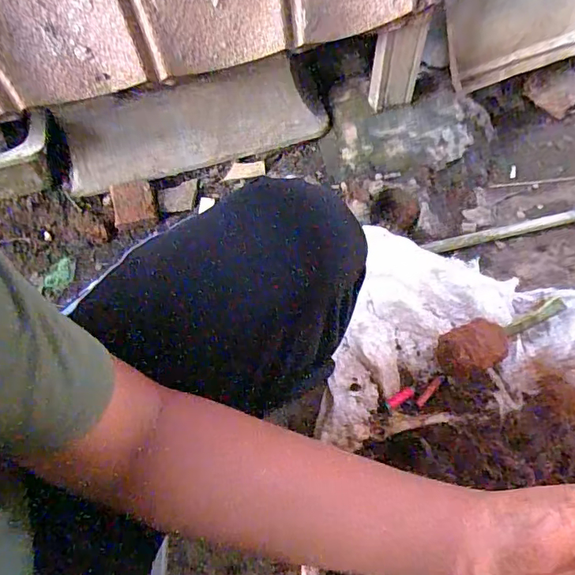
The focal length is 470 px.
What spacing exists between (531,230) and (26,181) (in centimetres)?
90.6

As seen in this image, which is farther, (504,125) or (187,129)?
(504,125)

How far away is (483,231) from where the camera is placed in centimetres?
86.1

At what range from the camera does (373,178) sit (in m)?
0.869

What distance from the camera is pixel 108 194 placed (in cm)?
87.2

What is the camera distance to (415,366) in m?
0.783

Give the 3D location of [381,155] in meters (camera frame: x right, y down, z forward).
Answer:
(0.173, -0.242, 0.864)

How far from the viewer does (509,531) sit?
28.2 cm

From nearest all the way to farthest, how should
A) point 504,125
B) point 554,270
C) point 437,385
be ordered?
point 437,385
point 554,270
point 504,125

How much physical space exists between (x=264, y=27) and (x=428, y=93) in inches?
14.61

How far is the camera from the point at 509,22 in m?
0.808

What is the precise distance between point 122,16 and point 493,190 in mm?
692

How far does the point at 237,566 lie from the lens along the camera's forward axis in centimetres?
65.4

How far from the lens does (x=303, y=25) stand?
2.078 feet

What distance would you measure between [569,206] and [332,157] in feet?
1.485

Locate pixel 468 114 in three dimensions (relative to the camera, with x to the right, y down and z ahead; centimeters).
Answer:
(34.3, -32.7, 89.4)

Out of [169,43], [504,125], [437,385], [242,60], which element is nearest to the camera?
[169,43]

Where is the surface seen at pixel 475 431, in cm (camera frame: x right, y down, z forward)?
(28.3, 21.7, 71.1)

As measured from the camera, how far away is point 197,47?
60.1 cm

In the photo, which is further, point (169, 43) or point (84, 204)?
point (84, 204)

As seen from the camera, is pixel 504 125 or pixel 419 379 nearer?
pixel 419 379

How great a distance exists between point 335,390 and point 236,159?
0.467 m

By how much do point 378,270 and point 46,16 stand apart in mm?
582
